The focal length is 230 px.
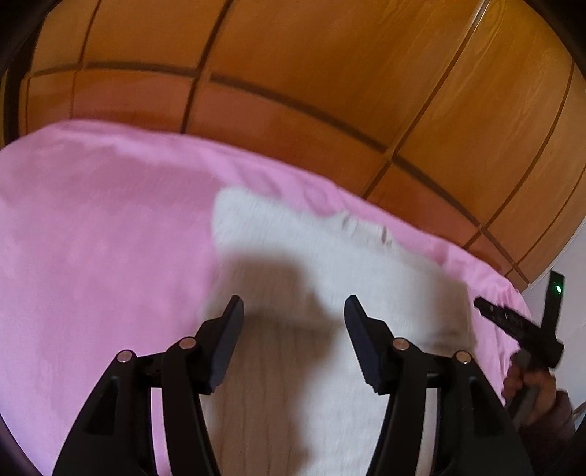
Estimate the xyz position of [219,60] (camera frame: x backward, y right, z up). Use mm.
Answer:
(-296, -139, 346)

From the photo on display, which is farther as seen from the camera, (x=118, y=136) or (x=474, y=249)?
(x=474, y=249)

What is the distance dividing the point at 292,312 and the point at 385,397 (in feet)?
0.44

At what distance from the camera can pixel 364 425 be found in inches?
6.13

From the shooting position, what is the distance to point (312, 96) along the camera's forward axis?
1.128 ft

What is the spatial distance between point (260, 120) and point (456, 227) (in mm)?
549

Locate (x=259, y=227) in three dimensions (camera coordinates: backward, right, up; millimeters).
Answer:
(-255, -39, 23)

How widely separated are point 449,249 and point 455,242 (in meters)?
0.07

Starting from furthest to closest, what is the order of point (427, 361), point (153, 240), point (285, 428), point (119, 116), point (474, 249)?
point (474, 249)
point (119, 116)
point (153, 240)
point (285, 428)
point (427, 361)

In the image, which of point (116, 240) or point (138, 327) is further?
point (116, 240)

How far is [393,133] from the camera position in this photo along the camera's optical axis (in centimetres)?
37.4

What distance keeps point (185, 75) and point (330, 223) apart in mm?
401

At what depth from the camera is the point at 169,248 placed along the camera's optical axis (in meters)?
0.21

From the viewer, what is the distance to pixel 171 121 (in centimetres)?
37.6

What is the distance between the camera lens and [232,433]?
12.1 cm

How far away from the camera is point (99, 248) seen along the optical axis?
16.6 cm

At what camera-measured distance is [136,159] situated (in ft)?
0.90

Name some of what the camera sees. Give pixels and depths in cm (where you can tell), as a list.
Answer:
- pink blanket [92,275]
- cream knitted sweater [311,293]: 22.8 cm
